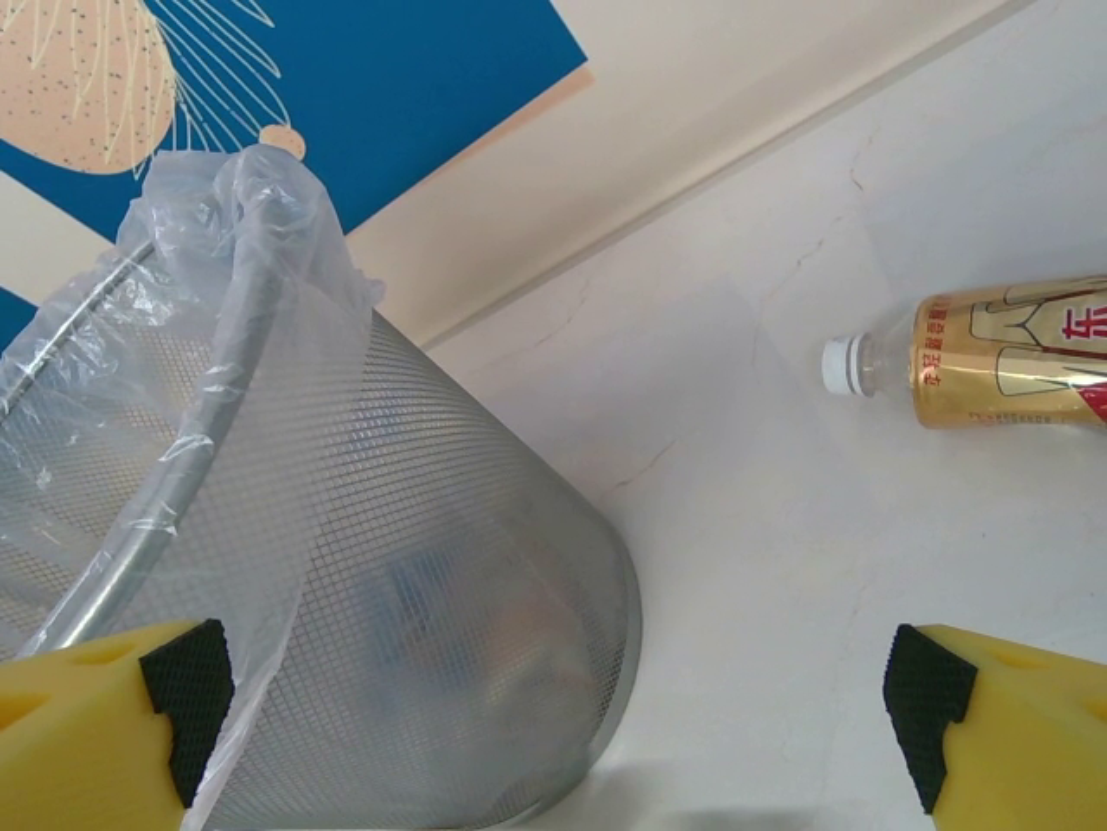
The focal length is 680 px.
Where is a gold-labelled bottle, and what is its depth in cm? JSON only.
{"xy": [1014, 355], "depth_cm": 27.8}
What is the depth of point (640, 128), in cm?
53.4
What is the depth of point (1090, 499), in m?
0.290
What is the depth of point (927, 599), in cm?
30.8
